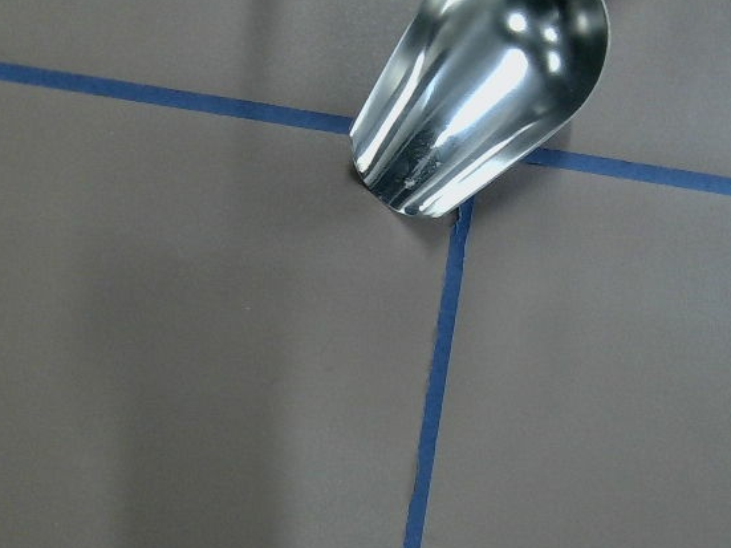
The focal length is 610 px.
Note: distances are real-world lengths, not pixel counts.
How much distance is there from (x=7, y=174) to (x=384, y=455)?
0.269 m

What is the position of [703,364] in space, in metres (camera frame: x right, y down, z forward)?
(0.199, 0.053, 0.357)

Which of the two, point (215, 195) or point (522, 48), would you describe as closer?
point (522, 48)

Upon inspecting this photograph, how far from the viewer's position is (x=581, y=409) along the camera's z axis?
1.168ft

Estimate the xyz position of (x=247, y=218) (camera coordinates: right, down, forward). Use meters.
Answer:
(-0.068, -0.032, 0.353)

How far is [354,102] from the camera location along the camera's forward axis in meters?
0.354

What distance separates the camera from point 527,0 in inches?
12.68

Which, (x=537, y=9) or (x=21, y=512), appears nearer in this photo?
(x=537, y=9)

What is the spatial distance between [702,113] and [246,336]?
0.295m

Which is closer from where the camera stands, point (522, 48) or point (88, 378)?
point (522, 48)

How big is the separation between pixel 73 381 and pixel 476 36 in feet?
0.967

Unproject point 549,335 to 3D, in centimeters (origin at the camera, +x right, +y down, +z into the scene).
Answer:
(10.7, 3.6, 35.6)

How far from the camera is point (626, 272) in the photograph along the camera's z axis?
1.170ft

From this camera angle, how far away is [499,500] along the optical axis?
1.165 ft

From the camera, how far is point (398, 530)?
354mm

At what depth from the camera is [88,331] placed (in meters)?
0.352

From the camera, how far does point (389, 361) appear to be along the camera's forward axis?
35.4 centimetres

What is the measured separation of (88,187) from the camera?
1.153ft

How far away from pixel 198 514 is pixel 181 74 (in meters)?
0.252

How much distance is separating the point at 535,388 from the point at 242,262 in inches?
7.29

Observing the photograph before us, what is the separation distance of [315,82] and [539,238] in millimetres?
157
